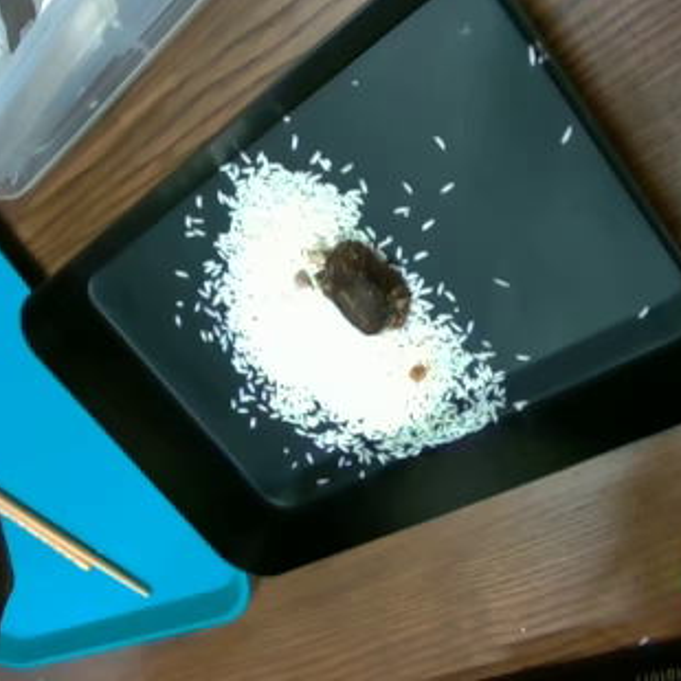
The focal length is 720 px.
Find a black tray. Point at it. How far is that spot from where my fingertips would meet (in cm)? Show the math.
Where the fingertips would meet: at (343, 544), depth ≈ 9.5 cm
Black tray: at (427, 73), depth ≈ 26.9 cm
Forward = object depth - fingertip depth = 26.9 - 9.5 = 17.4 cm
Right of the fingertips ≈ 3.1 cm
Down from the fingertips ≈ -11.4 cm
Straight-line distance = √(forward² + right² + down²) = √(17.4² + 3.1² + (-11.4)²) = 21.0 cm
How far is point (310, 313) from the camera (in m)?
0.331
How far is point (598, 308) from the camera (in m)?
0.291
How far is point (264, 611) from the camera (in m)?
0.449
